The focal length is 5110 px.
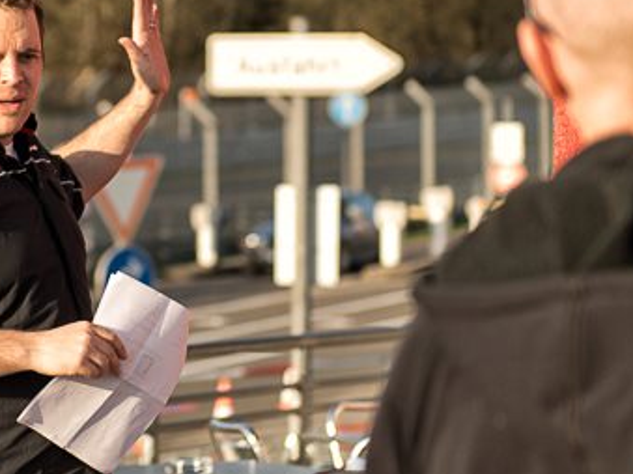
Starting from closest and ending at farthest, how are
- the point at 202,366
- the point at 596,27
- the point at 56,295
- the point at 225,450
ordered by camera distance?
the point at 596,27 < the point at 56,295 < the point at 225,450 < the point at 202,366

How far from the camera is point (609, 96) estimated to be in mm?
4075

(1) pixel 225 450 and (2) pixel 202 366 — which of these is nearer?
(1) pixel 225 450

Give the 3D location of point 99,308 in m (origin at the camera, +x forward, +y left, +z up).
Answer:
(9.62, 0.41, -0.14)

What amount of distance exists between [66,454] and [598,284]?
5.57 meters

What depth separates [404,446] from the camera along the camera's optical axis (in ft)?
13.8

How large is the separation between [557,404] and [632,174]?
19 centimetres

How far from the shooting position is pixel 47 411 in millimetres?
9280

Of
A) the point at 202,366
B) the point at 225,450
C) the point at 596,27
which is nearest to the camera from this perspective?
the point at 596,27

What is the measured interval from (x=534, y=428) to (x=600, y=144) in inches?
9.5

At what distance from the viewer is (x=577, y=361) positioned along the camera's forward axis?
393cm

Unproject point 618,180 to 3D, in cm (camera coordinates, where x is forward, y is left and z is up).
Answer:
(401, -24, 4)

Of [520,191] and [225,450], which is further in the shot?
[225,450]

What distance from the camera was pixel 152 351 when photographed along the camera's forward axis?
382 inches

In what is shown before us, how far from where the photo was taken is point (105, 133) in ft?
34.7

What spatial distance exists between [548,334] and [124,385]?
5.51 metres

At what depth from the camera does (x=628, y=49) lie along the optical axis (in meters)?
4.03

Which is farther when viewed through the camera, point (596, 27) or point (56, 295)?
point (56, 295)

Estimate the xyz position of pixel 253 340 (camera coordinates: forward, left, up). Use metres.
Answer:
(20.27, 0.25, -0.41)

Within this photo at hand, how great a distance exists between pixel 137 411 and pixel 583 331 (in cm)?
557

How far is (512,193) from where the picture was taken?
13.7 feet

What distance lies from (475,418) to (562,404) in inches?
4.7

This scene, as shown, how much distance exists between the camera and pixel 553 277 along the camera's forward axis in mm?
3971
